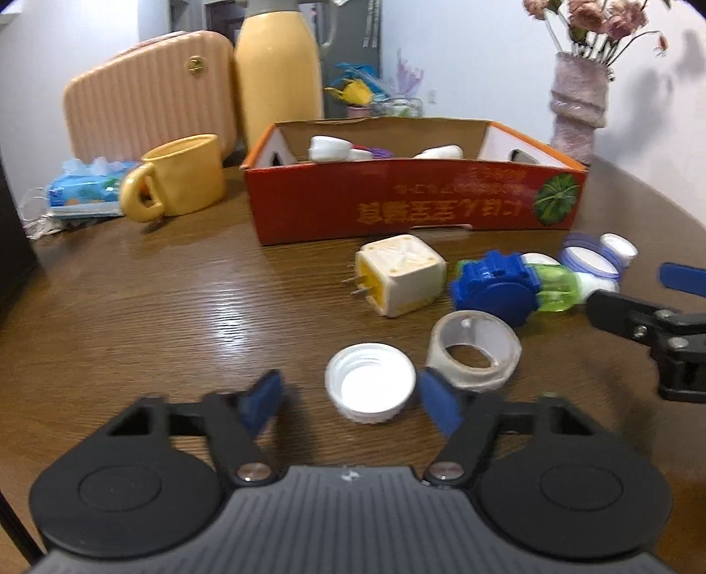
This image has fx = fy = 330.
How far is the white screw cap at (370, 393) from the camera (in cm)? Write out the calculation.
Real size: about 3.9 cm
Edge pixels: (370, 343), (370, 424)
Apparent size = 424 - 343 = 81 px
Depth = focal length * real size / apparent size = 330 * 3.9 / 81 = 15.9 cm
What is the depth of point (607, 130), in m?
0.59
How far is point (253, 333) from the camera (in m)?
0.20
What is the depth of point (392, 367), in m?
0.15
